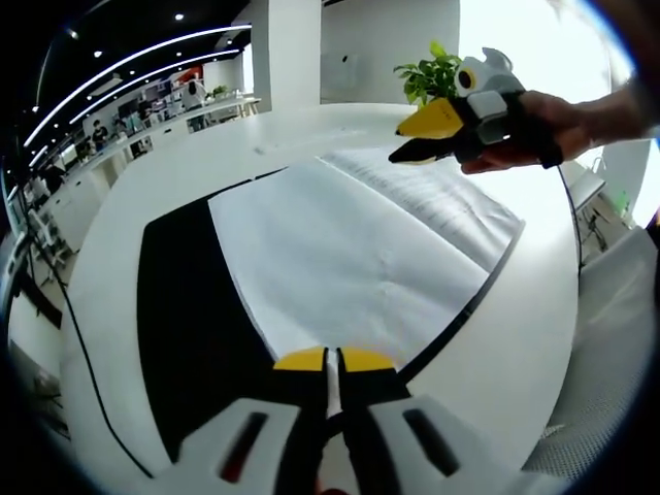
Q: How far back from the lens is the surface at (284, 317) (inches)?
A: 6 in from the camera.
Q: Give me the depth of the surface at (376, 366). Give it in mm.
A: I'd estimate 85 mm.
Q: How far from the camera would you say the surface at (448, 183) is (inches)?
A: 11 in from the camera.
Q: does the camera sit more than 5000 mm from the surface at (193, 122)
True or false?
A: false
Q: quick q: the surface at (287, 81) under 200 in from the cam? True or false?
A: true
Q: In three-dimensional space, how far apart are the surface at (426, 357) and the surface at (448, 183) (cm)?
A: Close to 27 cm.
